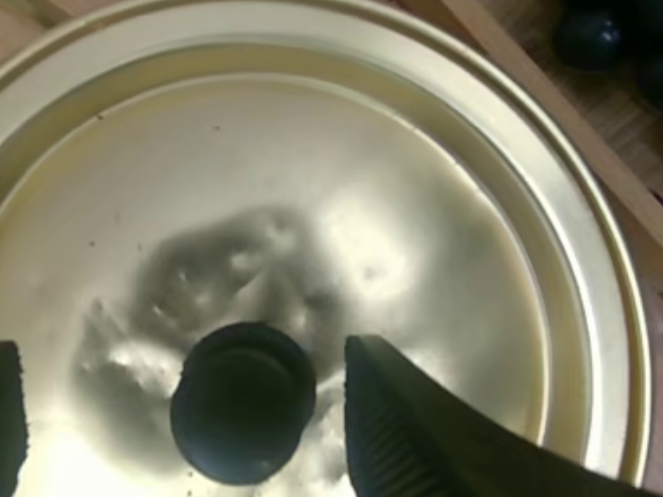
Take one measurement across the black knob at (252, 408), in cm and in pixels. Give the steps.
Actual size ≈ 2.4 cm
Opposite edges: (180, 372), (302, 434)
Size in the image = √((302 − 180)² + (434 − 372)²) = 137 px
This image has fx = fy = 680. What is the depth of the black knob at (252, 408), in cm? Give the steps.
Distance from the camera = focal length × actual size ÷ size in the image = 680 × 2.4 ÷ 137 = 11.9 cm
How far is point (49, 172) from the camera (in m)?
0.145
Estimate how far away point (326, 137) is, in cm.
14.7
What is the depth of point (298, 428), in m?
0.119
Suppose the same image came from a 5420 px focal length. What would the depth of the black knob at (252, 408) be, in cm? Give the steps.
Distance from the camera = focal length × actual size ÷ size in the image = 5420 × 2.4 ÷ 137 = 94.9 cm
